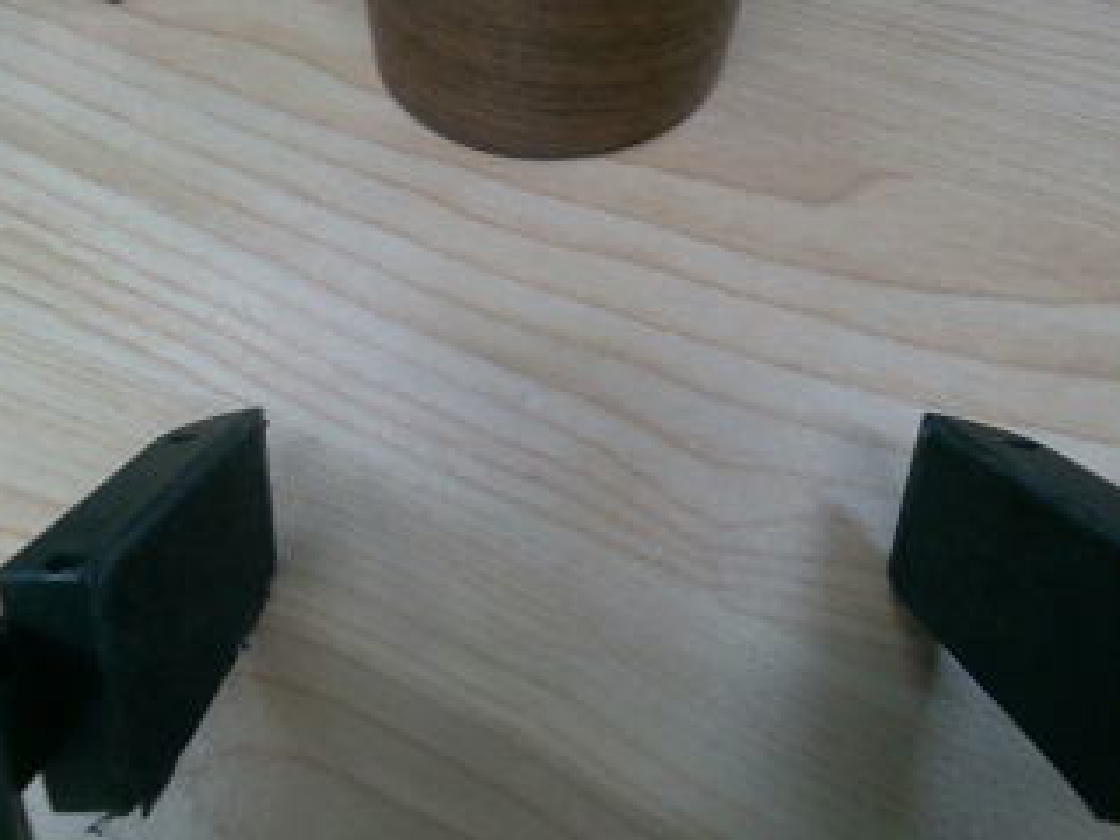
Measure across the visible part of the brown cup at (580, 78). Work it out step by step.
Physical size ≈ 6.0 cm
Endpoints: (383, 78), (715, 78)
Size in the image = 715 - 383 = 332 px
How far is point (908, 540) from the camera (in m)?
0.092
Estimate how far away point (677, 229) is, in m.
0.129
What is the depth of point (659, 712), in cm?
9.4
